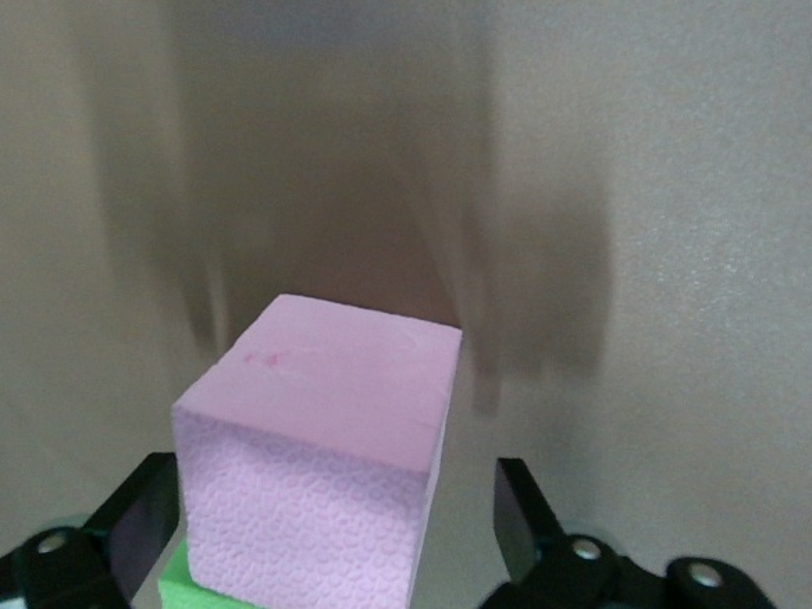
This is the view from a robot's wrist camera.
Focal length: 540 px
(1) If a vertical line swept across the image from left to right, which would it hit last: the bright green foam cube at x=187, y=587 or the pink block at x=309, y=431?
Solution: the pink block
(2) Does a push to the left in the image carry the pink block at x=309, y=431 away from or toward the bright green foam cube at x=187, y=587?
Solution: toward
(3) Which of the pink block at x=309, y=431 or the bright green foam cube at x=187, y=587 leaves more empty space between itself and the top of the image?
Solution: the bright green foam cube
